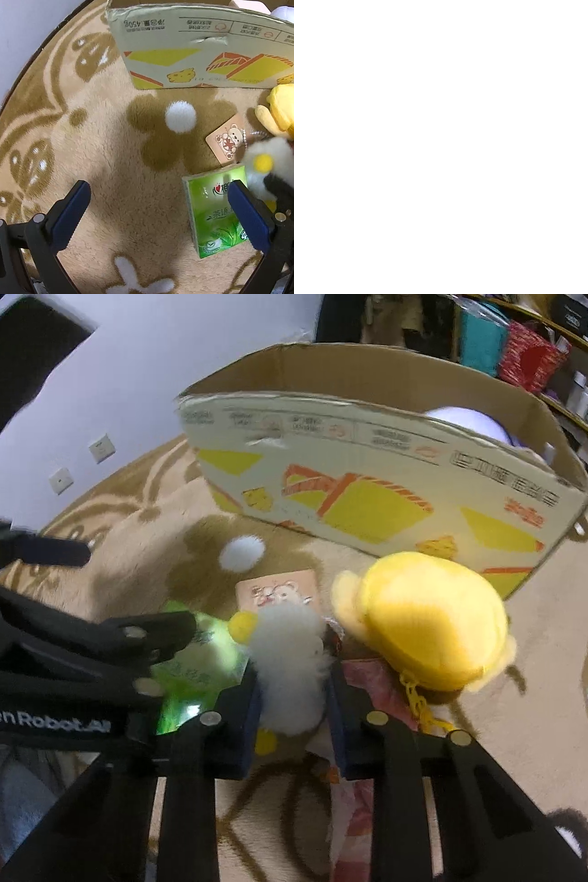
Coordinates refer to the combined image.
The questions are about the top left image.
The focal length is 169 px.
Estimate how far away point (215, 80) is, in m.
0.17
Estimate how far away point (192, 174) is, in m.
0.15
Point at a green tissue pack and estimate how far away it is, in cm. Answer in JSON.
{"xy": [214, 215], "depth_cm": 11.6}
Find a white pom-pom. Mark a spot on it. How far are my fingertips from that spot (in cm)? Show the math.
Where the fingertips would meet: at (159, 177), depth ≈ 13.1 cm
White pom-pom: at (180, 116), depth ≈ 17.5 cm
Forward = object depth − fingertip depth = 17.5 − 13.1 = 4.4 cm
Right of the fingertips ≈ 2.2 cm
Down from the fingertips ≈ -5.3 cm
Total distance = √(forward² + right² + down²) = √(4.4² + 2.2² + (-5.3)²) = 7.2 cm
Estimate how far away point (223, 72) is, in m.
0.15
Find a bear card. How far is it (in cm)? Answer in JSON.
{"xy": [227, 142], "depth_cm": 15.9}
